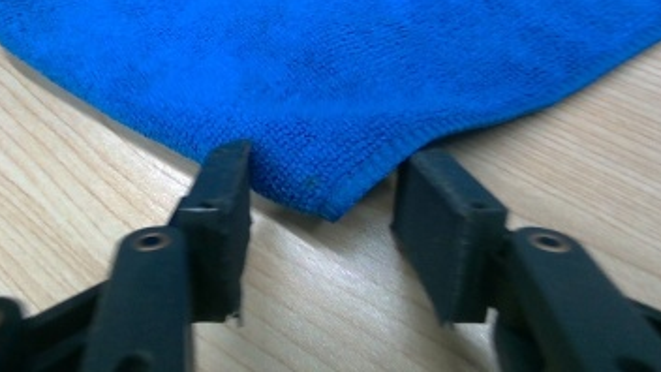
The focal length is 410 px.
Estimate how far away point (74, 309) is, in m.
0.06
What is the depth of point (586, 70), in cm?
11.0
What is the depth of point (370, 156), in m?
0.09
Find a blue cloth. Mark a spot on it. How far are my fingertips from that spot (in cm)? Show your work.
Where the fingertips would meet: at (322, 170), depth ≈ 11.2 cm
Blue cloth: at (338, 40), depth ≈ 12.4 cm
Ahead = object depth − fingertip depth = 12.4 − 11.2 = 1.2 cm
Right of the fingertips ≈ 0.6 cm
Down from the fingertips ≈ -3.9 cm
Total distance = √(ahead² + right² + down²) = √(1.2² + 0.6² + (-3.9)²) = 4.1 cm
